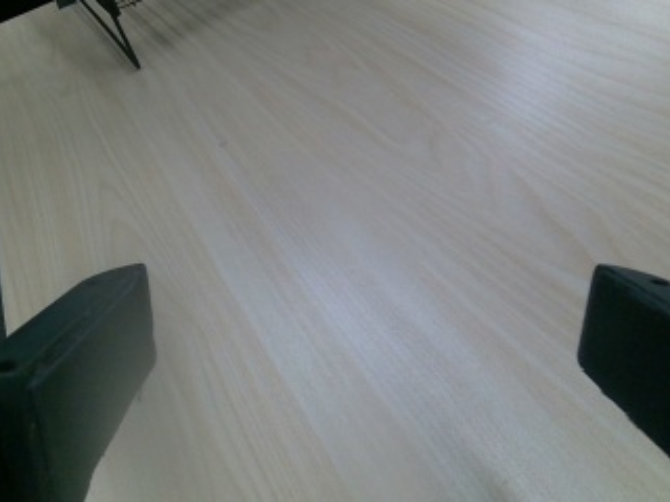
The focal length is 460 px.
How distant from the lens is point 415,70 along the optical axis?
30.4 cm

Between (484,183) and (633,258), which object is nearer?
(633,258)

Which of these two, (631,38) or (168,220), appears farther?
(631,38)

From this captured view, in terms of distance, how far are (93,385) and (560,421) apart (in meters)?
0.15

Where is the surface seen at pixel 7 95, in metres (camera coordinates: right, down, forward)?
(-0.287, -0.137, 0.388)

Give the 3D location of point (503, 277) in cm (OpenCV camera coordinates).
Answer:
(7.3, 1.1, 19.9)

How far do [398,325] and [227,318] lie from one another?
0.08 metres

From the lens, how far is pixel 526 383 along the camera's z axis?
0.17 metres

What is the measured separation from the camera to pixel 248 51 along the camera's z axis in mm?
360

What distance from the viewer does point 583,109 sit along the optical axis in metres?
0.25

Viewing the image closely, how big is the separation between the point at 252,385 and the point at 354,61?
0.24m

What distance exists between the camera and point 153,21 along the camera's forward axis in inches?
16.78

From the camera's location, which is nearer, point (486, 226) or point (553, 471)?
point (553, 471)

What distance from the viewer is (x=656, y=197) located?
0.21m

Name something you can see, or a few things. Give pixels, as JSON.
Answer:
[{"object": "wire basket", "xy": [118, 32]}]

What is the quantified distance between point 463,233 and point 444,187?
32mm

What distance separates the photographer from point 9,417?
0.06 m

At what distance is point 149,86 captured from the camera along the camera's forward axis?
0.35 m
